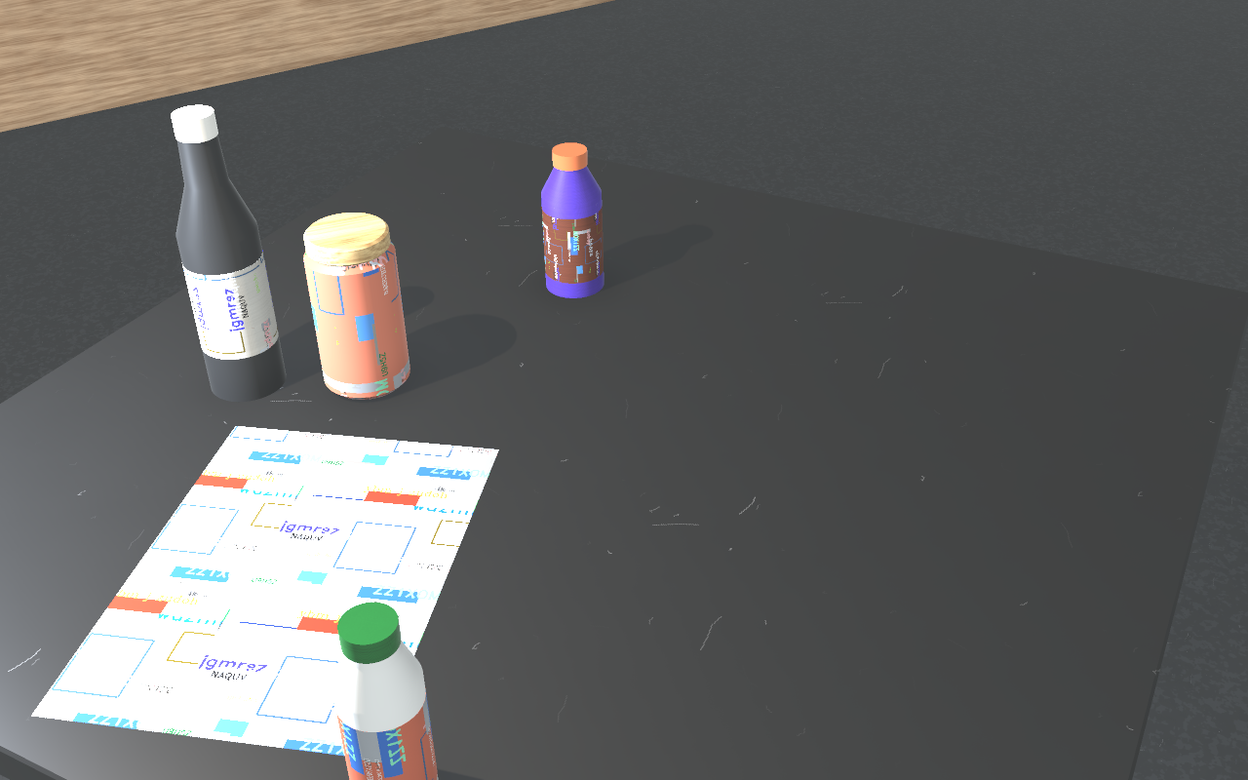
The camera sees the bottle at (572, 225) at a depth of 44.7 in.
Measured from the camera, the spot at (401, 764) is 26.7 in away.
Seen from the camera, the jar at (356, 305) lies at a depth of 39.0 in.
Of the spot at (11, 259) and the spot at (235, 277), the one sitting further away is the spot at (11, 259).
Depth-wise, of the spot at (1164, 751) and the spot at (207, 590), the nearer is the spot at (207, 590).
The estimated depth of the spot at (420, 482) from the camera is 37.7 in.
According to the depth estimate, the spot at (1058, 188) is 121.2 in from the camera.
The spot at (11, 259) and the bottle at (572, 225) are 85.1 in apart.
